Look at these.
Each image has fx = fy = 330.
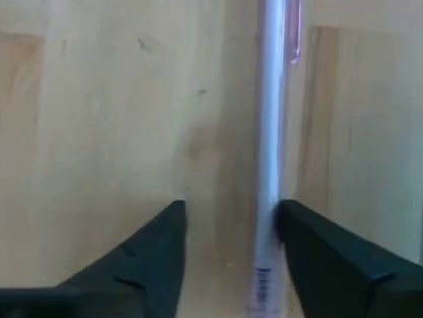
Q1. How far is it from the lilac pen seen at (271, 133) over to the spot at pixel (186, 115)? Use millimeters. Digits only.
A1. 23

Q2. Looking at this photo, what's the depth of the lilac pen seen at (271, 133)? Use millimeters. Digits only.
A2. 86

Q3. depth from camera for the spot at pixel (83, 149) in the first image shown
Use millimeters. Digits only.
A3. 88

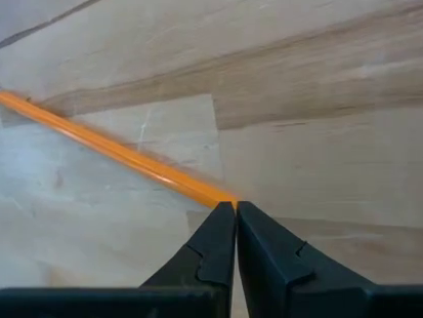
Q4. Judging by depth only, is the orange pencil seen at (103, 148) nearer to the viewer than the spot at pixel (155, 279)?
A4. no

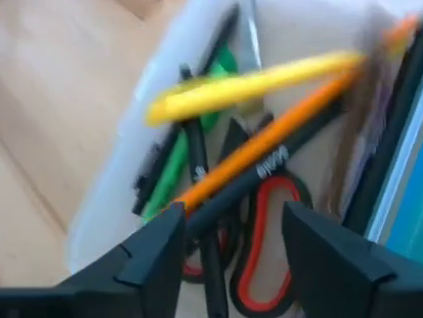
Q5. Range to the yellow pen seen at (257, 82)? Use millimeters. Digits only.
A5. 168

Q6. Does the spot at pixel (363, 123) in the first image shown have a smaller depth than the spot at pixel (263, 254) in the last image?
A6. yes

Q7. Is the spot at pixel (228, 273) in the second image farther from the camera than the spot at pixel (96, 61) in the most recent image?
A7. no

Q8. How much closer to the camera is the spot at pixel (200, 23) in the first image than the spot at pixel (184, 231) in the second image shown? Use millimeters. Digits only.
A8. 49

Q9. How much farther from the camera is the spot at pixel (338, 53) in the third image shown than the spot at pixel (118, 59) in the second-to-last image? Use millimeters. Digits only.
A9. 51

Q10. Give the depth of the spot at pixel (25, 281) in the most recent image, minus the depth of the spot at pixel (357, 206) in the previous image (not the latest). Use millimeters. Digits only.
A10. 115

